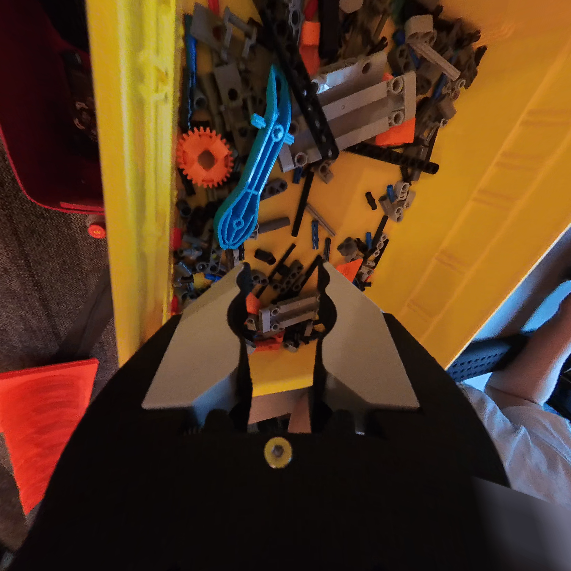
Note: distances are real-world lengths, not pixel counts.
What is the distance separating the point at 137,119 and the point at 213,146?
71mm

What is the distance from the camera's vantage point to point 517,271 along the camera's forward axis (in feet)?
0.495

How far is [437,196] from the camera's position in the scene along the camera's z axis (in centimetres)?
18.9

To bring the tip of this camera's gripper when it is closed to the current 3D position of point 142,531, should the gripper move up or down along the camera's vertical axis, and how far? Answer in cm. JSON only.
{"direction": "down", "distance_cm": 5.6}

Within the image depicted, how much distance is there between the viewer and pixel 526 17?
13.0 centimetres

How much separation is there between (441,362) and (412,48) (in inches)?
8.43

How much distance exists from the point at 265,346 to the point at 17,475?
3.461 ft

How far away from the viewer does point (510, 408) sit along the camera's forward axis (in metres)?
0.494

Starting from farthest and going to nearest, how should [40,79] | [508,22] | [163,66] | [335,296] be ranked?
[40,79] > [508,22] > [335,296] > [163,66]

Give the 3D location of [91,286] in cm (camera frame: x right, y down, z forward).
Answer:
(-68.3, 0.4, 84.3)

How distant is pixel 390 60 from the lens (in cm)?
14.4

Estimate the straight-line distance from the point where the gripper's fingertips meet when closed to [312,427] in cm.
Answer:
22.0

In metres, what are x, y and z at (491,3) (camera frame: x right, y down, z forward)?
(0.110, -0.150, 0.128)

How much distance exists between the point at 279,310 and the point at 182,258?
88 mm

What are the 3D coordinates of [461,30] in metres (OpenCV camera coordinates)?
(0.106, -0.154, 0.144)

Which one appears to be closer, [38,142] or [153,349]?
[153,349]

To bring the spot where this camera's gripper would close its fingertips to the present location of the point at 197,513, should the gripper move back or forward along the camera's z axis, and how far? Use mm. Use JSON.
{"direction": "back", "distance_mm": 110}

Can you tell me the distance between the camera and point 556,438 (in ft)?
1.413

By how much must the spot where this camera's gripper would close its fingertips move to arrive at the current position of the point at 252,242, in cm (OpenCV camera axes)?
(-2.4, -1.8, 2.8)

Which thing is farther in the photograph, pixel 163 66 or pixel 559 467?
pixel 559 467

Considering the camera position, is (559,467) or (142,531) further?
(559,467)

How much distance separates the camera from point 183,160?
0.414 feet

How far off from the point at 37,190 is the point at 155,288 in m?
0.594

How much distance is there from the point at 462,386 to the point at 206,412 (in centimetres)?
59.2

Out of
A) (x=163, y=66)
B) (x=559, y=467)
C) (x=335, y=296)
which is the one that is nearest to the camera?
(x=163, y=66)

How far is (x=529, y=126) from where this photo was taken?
0.469 ft

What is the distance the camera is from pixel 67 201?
1.566ft
